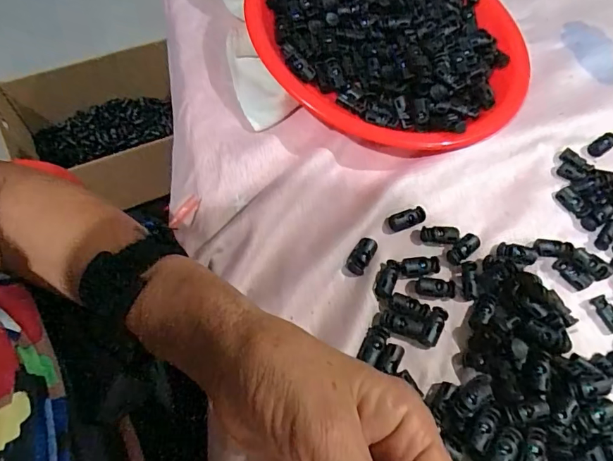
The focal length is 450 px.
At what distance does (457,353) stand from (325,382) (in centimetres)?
16.2

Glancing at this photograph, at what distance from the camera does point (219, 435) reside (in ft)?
0.878

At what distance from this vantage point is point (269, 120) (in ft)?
1.214

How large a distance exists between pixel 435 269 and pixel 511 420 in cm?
10.8

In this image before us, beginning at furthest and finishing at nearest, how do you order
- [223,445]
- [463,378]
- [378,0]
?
1. [378,0]
2. [463,378]
3. [223,445]

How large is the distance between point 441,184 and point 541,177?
9.0 centimetres

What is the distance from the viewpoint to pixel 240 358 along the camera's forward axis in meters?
0.189

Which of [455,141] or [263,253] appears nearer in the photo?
[263,253]

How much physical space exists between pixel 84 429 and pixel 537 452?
26.2cm

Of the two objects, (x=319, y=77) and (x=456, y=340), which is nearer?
(x=456, y=340)

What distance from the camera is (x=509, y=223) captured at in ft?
1.161

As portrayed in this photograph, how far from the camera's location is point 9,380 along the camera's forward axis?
0.655 ft

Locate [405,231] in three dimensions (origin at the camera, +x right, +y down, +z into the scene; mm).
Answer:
(77, 1, 346)

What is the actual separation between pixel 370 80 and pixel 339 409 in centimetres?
28.6

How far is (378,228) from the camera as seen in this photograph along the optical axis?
0.340 meters

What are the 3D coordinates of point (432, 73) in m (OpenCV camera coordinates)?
(0.105, -0.130, 0.371)

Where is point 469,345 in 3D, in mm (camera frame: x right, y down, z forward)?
(111, 78, 303)

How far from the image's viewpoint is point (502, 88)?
39.4cm

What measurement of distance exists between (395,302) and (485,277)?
71 millimetres

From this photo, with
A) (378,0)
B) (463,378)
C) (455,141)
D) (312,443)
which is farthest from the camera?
(378,0)

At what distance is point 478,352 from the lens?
0.979ft

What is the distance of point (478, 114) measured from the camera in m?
0.377

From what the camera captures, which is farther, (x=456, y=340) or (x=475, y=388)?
(x=456, y=340)
